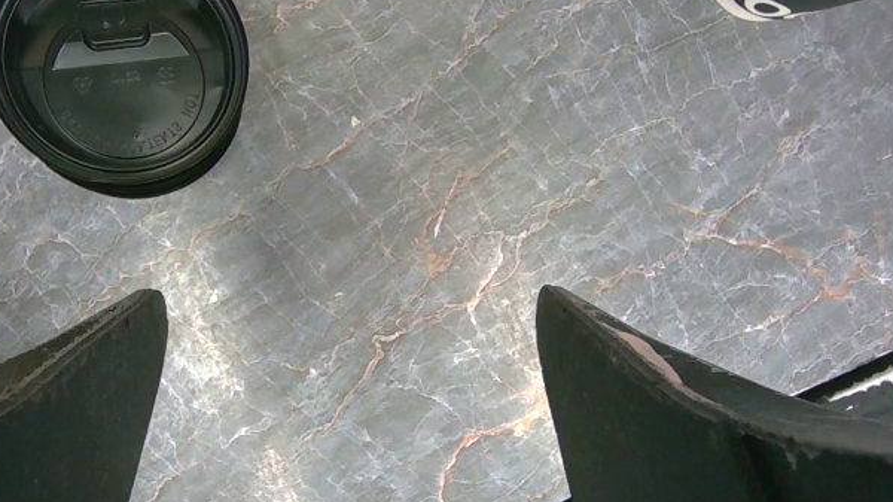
> Quick one: lateral offset from the jaws to the lid located at <112, 36>?
(1) 89 mm right
(2) 89 mm left
2
> How much more forward travel do the fingers need to be level with the lid located at <112, 36>?
(1) 74 mm
(2) 387 mm
(3) 128 mm
(4) 223 mm
3
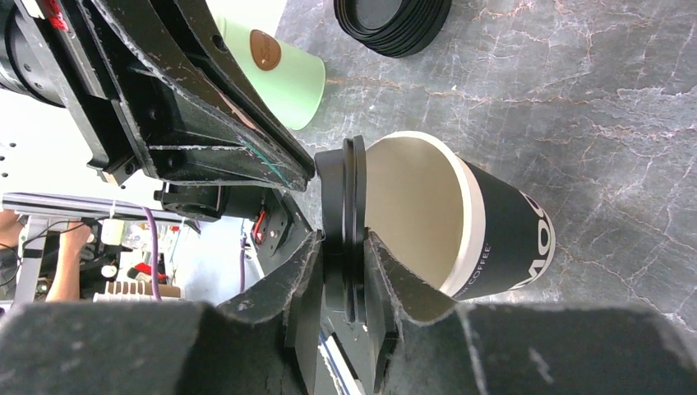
> Quick one: lateral offset from the jaws to the cup located at <463, 259>?
(1) 47 mm left
(2) 47 mm right
2
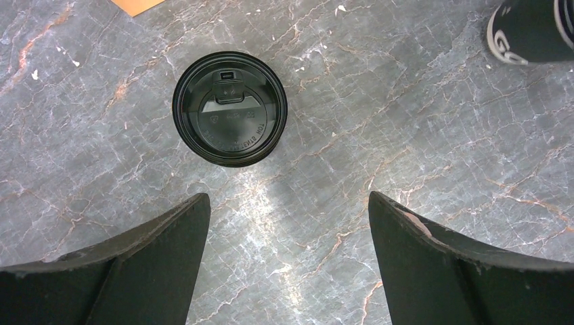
> Quick one: lateral offset from the jaws to the black lid?
(1) 49 mm right
(2) 49 mm left
2
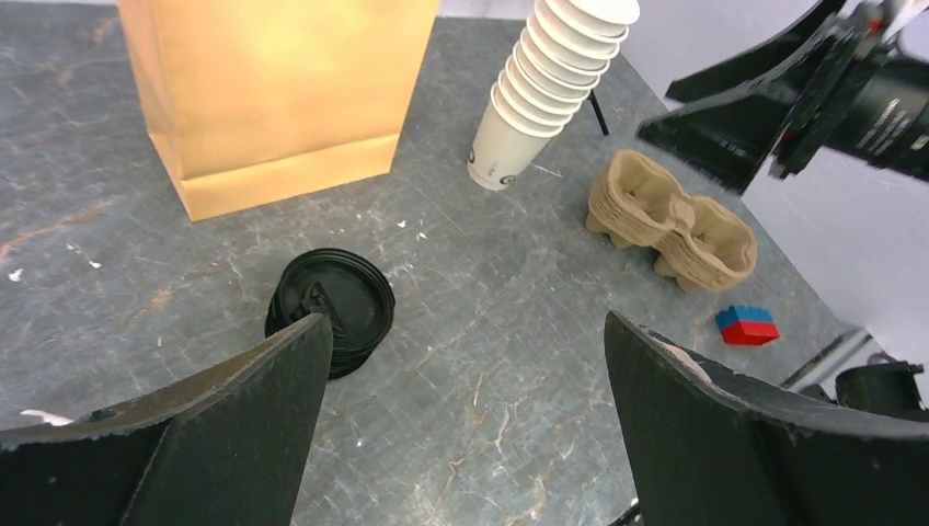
> Quick one: lateral offset from the jaws to the black lid?
(1) 109 mm left
(2) 109 mm right
1
